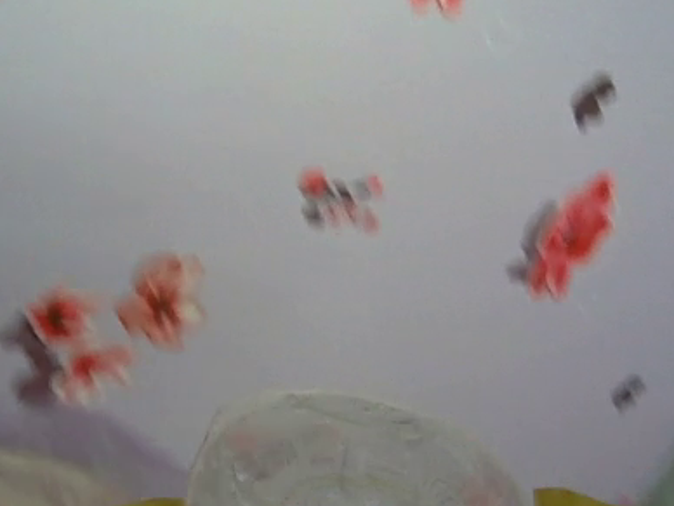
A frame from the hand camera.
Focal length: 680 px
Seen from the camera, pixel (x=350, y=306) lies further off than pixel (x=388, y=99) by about seventy-one millimetres.
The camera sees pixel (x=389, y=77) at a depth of four hundred fifty-one millimetres.
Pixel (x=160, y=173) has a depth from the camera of four hundred twenty-four millimetres.
